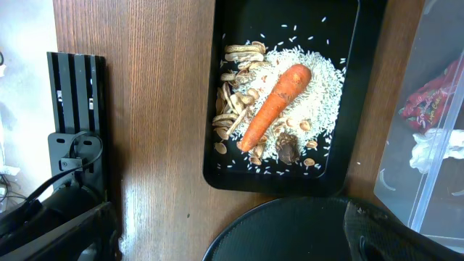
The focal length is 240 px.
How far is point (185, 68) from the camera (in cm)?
31.2
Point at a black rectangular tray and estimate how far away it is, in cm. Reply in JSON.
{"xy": [291, 177], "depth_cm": 34.9}
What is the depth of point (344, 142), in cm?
32.5
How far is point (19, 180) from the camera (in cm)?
34.8
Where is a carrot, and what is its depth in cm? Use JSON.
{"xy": [272, 105], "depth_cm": 29.4}
